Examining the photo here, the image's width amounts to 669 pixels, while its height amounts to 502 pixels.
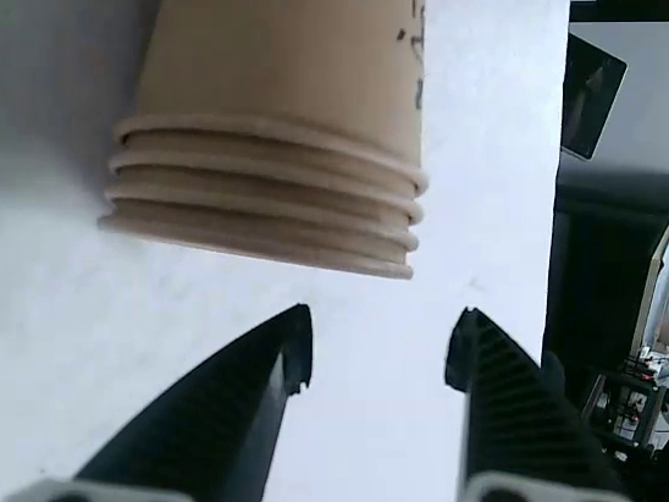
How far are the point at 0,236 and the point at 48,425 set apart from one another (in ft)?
0.192

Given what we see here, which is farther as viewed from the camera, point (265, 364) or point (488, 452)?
point (265, 364)

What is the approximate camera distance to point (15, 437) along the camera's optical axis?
150mm

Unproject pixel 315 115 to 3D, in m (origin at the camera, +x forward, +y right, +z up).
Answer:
(0.112, -0.004, 0.027)

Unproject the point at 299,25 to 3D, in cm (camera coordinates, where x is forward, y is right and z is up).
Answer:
(11.4, -0.7, 4.6)

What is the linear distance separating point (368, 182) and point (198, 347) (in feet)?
0.374

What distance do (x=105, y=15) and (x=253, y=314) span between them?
123 millimetres

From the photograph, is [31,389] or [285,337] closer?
[285,337]

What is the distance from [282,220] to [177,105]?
0.109 ft

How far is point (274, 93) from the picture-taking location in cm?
11.1

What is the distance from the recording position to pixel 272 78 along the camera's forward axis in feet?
0.367

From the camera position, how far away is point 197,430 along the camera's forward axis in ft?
0.306

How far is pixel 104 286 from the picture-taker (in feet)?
0.540

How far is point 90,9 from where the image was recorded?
5.55 inches

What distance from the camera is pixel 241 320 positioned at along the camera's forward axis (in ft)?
0.728

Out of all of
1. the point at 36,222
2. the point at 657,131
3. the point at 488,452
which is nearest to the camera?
the point at 488,452

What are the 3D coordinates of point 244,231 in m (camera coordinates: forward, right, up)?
(0.114, -0.019, 0.004)

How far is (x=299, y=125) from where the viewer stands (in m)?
0.110

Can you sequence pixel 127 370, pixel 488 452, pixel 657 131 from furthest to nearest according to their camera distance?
pixel 657 131 > pixel 127 370 > pixel 488 452

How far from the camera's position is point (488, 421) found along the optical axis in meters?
0.095

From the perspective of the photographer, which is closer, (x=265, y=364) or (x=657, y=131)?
(x=265, y=364)

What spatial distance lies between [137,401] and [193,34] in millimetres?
122
